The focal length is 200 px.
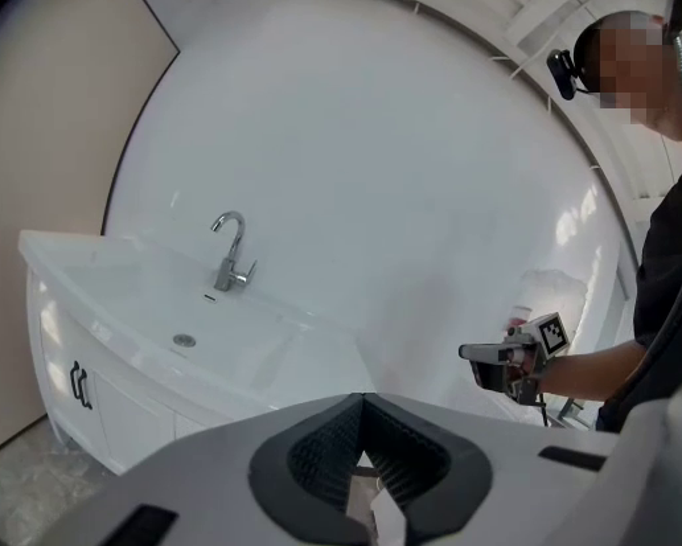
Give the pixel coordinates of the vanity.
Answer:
(111,415)

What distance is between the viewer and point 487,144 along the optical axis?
76.6 centimetres

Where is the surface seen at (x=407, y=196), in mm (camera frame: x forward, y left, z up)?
(743, -255, 306)

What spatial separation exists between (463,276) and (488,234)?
0.806ft

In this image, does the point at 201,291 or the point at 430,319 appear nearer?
the point at 201,291

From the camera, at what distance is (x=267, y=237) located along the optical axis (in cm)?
70.2

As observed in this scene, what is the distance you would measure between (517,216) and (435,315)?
2.273 feet

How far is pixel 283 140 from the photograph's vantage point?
2.280ft

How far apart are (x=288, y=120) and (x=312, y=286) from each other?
0.652 meters

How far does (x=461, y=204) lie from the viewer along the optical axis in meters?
0.762

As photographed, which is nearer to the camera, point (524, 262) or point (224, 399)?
point (224, 399)

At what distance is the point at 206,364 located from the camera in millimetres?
287

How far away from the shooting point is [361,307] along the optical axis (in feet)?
2.430

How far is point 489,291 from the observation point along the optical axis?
2.585 feet

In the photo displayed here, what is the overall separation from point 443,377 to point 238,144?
1.320 m

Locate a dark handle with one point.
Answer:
(79, 381)

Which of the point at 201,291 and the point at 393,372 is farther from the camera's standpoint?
the point at 393,372

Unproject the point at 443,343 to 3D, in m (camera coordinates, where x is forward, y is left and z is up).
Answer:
(0.776, -0.452, -0.305)

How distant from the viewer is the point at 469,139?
758mm
